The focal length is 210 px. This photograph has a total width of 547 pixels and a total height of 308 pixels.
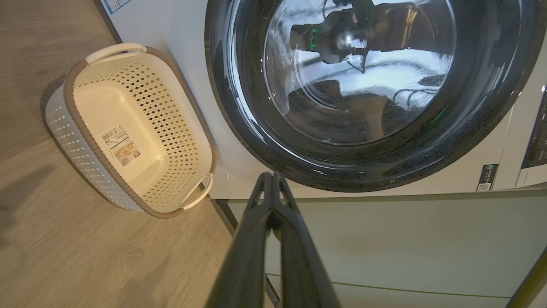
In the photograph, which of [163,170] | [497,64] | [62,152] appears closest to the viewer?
[497,64]

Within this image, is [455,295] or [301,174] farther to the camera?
[455,295]

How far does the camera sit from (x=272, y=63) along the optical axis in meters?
0.40

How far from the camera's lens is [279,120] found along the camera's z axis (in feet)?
1.42

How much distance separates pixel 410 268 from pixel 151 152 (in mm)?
760

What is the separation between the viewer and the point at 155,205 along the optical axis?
1.413ft

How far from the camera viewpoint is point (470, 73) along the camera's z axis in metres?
0.29

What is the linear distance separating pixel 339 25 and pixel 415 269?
2.123 ft

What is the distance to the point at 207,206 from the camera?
27.08 inches

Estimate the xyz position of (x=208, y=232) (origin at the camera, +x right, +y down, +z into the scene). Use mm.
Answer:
(-209, 268, 678)

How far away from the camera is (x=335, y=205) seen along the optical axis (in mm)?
520

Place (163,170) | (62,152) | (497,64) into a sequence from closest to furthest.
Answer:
1. (497,64)
2. (62,152)
3. (163,170)

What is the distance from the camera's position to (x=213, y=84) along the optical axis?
406 millimetres

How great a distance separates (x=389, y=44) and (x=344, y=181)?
10.08 inches

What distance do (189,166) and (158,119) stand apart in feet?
0.45

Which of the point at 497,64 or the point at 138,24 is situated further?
the point at 138,24

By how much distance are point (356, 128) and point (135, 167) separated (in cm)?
48.8

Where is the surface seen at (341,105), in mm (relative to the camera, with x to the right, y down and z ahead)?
(130, -84, 394)

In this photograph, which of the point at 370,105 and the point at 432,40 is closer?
the point at 432,40

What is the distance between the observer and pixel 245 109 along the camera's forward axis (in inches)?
16.79

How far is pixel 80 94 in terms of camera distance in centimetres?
39.2

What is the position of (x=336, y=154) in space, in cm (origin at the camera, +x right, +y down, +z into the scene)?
(12.7, 1.0, 41.7)

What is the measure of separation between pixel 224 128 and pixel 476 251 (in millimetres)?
656
